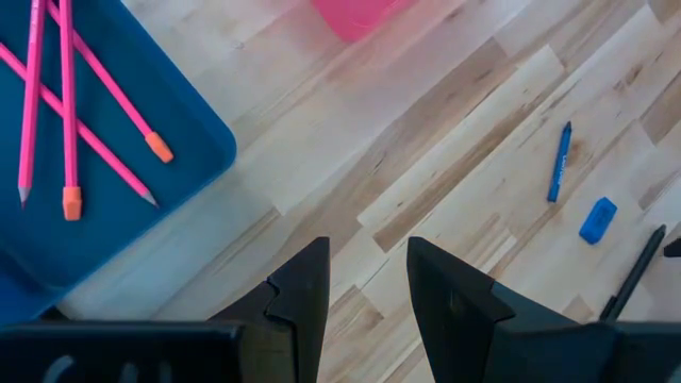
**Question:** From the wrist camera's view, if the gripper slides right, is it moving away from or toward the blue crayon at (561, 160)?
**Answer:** Toward.

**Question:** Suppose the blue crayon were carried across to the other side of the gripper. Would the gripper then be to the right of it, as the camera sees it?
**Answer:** Yes.

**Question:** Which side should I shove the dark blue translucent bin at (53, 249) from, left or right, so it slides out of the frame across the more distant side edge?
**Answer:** Left.

